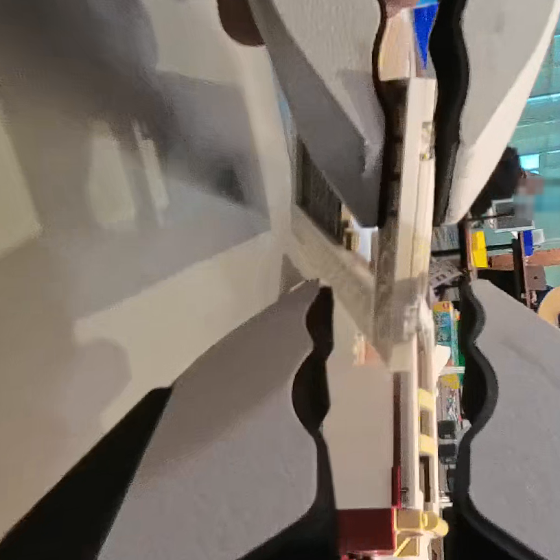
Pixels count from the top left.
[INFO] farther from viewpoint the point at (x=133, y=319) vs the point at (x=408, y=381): The point at (x=408, y=381)
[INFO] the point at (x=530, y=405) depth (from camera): 0.081 m
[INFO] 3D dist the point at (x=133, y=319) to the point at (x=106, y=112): 0.062 m
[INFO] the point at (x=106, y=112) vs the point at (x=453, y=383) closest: The point at (x=106, y=112)
